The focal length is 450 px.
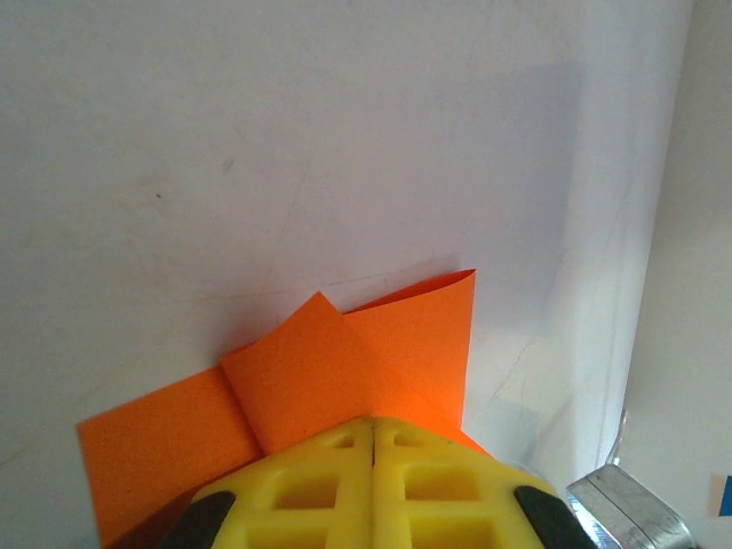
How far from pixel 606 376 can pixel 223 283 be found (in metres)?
0.438

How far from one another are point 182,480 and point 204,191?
0.043 metres

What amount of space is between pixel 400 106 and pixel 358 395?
0.196ft

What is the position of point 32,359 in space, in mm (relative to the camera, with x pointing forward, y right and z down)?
(48, -36, 9)

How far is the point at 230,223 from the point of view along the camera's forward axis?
0.215 ft

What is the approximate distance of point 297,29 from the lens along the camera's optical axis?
0.228 feet

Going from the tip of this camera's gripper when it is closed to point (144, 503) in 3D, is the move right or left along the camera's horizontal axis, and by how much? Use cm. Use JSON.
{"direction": "left", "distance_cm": 3.2}

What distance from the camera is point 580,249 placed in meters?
0.244

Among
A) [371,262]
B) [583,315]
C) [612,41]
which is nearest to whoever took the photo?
[371,262]

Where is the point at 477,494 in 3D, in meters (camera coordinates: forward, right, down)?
(0.065, 0.016, 0.032)

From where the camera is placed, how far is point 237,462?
0.238 ft

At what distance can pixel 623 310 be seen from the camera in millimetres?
436

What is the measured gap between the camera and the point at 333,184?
0.081m

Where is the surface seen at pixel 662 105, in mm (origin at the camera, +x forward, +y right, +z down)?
(429, 286, -162)

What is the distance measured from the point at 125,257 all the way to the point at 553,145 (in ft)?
0.552

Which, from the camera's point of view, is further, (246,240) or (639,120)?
(639,120)

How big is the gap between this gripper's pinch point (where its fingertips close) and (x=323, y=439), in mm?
17

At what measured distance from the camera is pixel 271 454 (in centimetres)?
7.5

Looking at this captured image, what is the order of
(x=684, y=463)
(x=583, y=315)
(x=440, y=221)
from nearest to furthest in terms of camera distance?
(x=440, y=221) → (x=583, y=315) → (x=684, y=463)

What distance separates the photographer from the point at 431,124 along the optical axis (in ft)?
0.343

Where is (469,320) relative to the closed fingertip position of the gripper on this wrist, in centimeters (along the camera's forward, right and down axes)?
(3.7, 2.8, -2.1)

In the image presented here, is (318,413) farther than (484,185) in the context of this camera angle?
No

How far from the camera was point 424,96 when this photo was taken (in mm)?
100

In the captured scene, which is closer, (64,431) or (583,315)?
(64,431)

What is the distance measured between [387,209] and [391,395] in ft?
0.132

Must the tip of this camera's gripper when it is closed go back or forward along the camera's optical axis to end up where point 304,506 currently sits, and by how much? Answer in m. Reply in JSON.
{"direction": "back", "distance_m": 0.022}
